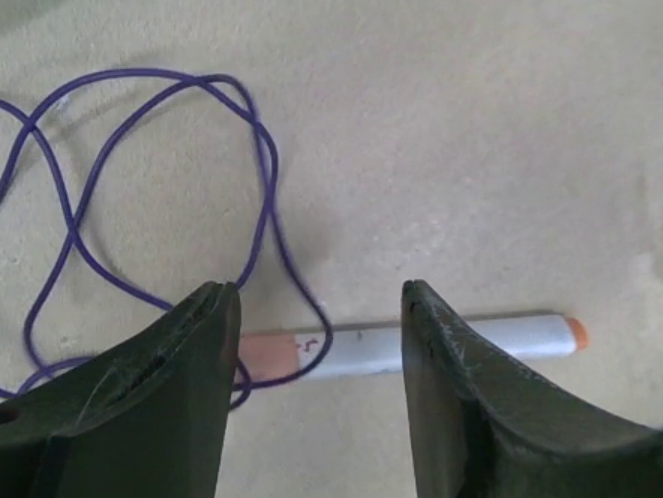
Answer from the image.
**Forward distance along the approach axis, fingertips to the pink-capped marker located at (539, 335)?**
approximately 17 mm

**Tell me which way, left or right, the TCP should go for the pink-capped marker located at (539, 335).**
right

